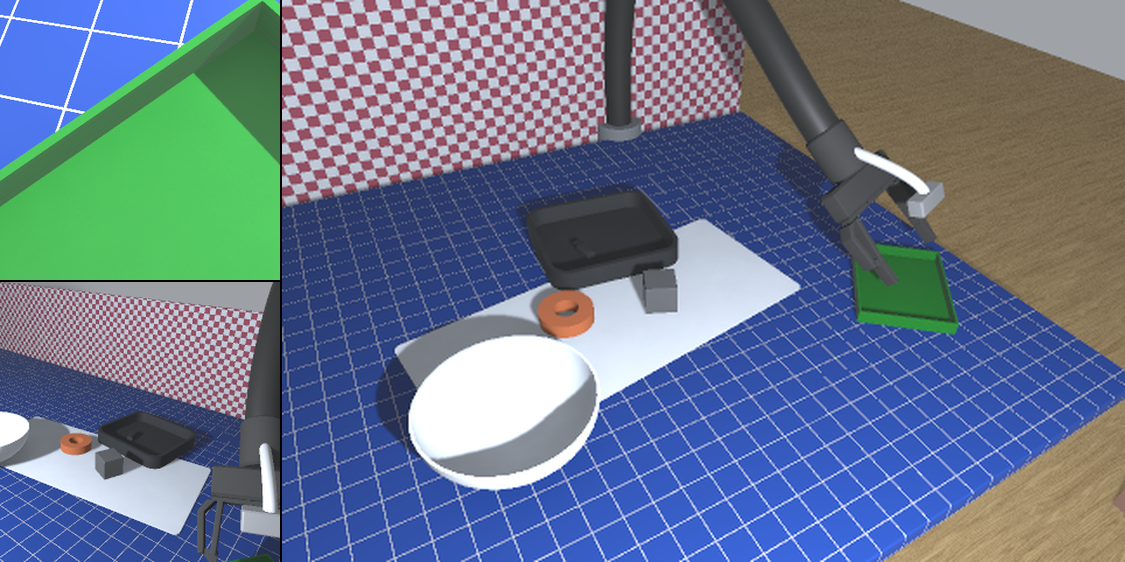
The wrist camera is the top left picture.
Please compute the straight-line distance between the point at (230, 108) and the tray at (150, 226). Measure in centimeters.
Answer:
Around 4.5 centimeters.
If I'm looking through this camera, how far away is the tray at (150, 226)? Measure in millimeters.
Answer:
Around 134 millimeters.
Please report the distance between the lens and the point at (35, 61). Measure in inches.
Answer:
Around 6.4 inches.
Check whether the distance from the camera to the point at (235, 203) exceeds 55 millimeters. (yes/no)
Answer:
Yes.
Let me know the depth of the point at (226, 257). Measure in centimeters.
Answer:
Around 13.0 centimeters.
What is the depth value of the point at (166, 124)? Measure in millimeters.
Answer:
Around 146 millimeters.
